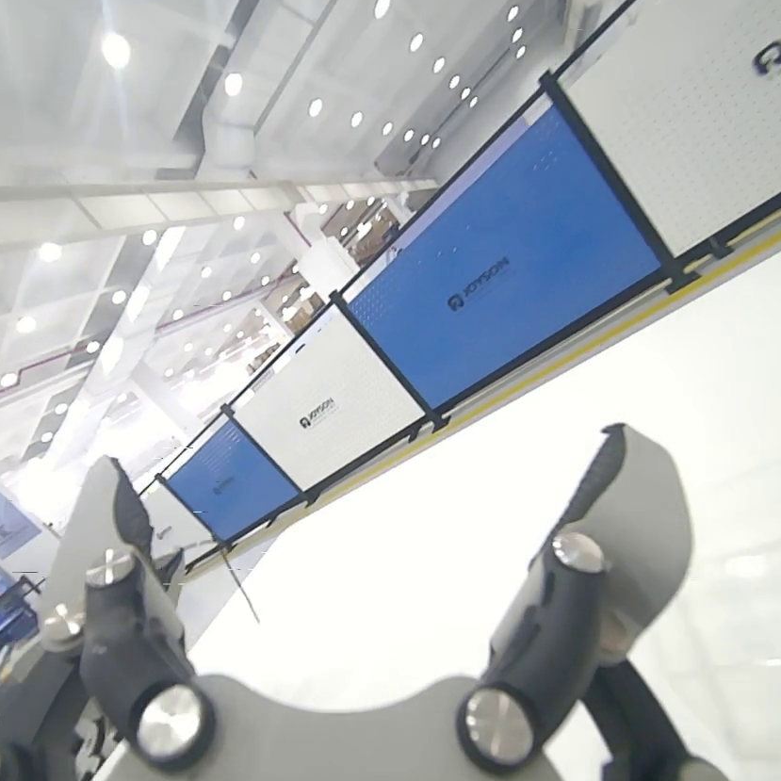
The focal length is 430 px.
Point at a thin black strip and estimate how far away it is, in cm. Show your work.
Location: (572, 116)
Endpoints: (542, 77), (683, 283)
Apparent size = sqrt((683 - 542)^2 + (283 - 77)^2) = 250 px
True size: about 110.3 cm
Depth = focal length * true size / apparent size = 430 * 110.3 / 250 = 189.7 cm
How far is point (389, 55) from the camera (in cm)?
906.6
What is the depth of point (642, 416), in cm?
35.4
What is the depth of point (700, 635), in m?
0.192
